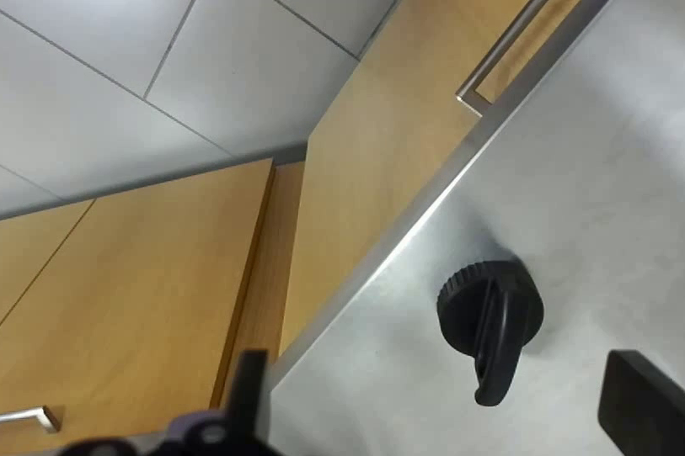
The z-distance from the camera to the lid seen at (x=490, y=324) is 40 centimeters.
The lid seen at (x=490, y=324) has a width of 7 centimeters.
